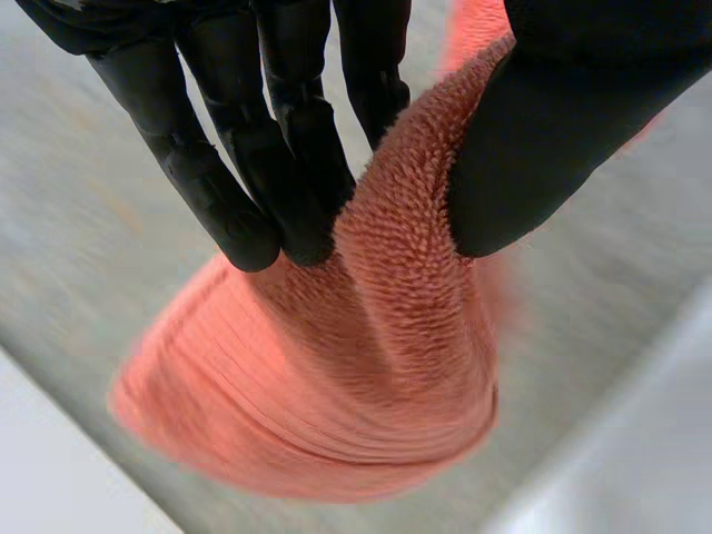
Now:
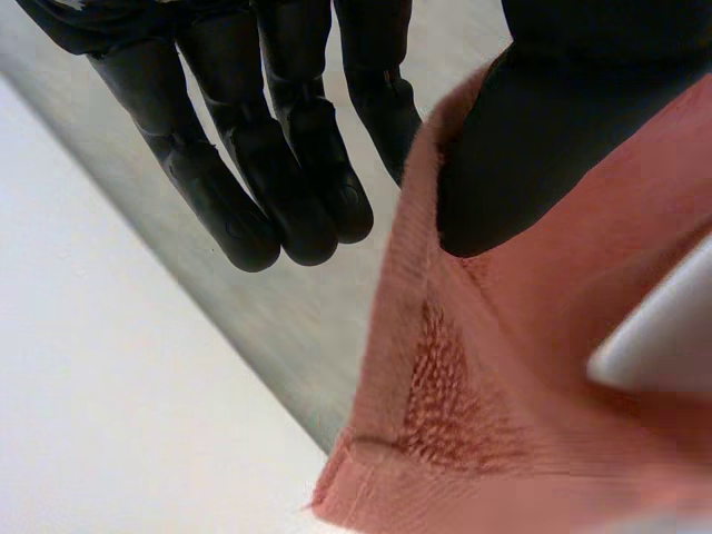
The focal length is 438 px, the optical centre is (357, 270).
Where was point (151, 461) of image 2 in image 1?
out of view
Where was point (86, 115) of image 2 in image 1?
[25, 311]
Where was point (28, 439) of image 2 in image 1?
out of view
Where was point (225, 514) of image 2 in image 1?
out of view
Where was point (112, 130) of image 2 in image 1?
[54, 324]
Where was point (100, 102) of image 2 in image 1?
[40, 297]
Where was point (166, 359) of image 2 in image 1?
out of view
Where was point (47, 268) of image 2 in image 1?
out of view
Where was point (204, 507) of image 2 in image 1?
out of view
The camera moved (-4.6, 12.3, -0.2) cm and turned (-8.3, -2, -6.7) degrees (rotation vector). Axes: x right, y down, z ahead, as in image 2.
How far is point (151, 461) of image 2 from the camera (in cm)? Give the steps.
Same point in image 1: out of view, so can't triangulate
Depth ≈ 55.5 cm
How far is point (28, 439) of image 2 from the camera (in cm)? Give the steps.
Same point in image 1: out of view, so can't triangulate
Depth ≈ 54.0 cm
